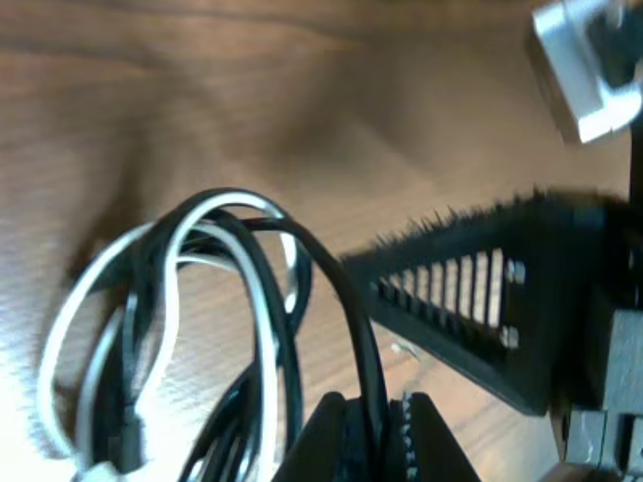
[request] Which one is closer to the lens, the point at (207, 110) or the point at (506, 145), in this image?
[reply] the point at (207, 110)
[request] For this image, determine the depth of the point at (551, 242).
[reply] around 141 mm
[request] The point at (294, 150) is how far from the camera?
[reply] around 249 mm
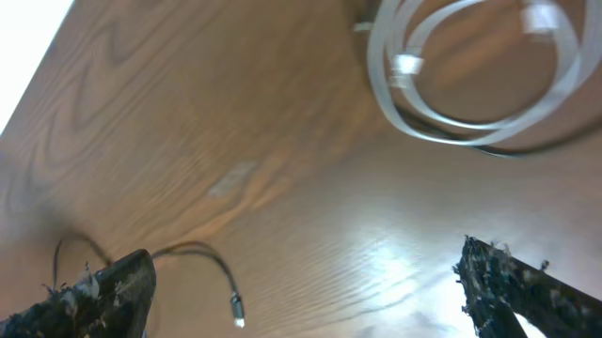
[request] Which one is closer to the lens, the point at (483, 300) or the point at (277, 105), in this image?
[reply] the point at (483, 300)
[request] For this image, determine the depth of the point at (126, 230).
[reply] around 460 mm
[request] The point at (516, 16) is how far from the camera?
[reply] around 221 mm
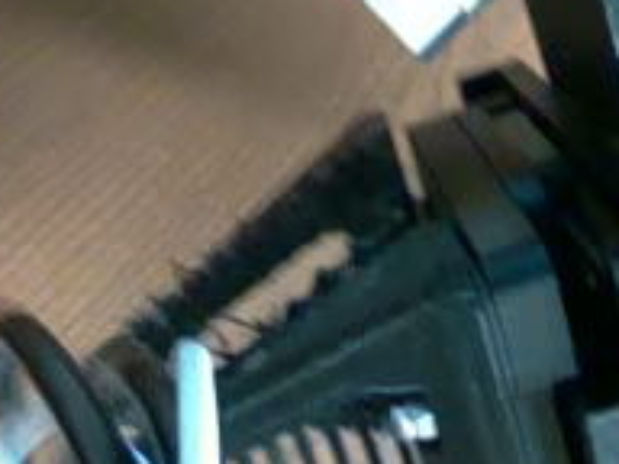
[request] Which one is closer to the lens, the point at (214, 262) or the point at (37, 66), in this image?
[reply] the point at (214, 262)
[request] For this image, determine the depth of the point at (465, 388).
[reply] around 137 mm
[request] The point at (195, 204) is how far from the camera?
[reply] around 424 mm
